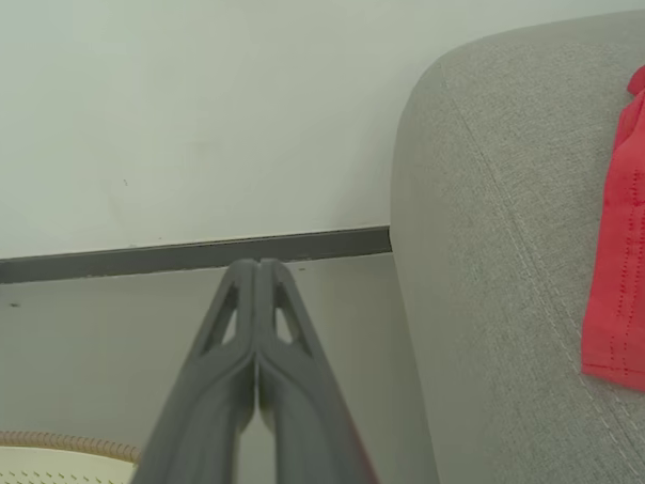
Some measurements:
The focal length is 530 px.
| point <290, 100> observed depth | 65.2 cm |
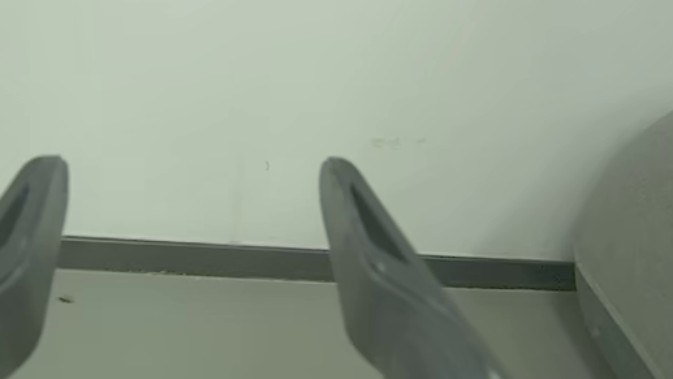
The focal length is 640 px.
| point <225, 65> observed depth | 67.1 cm |
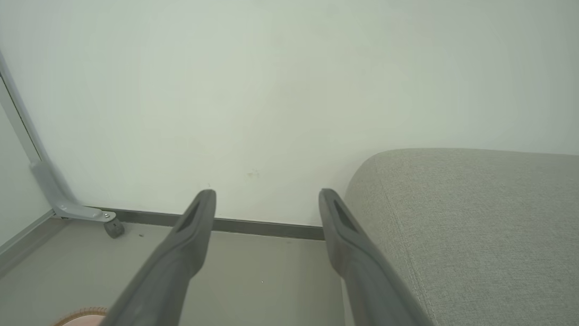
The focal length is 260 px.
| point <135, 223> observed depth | 83.7 cm |
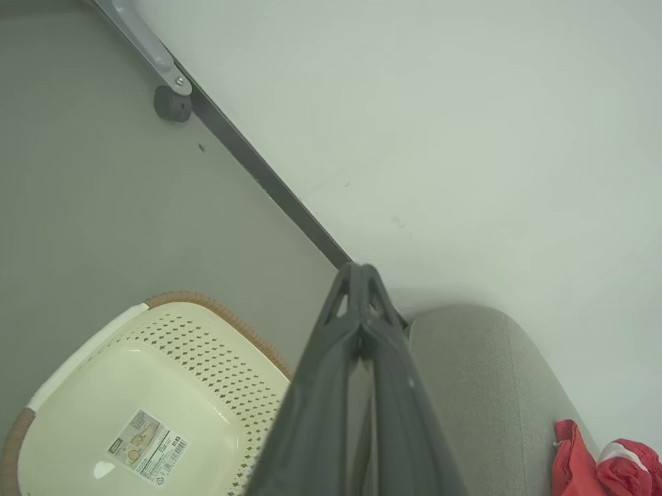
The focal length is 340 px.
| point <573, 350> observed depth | 78.7 cm |
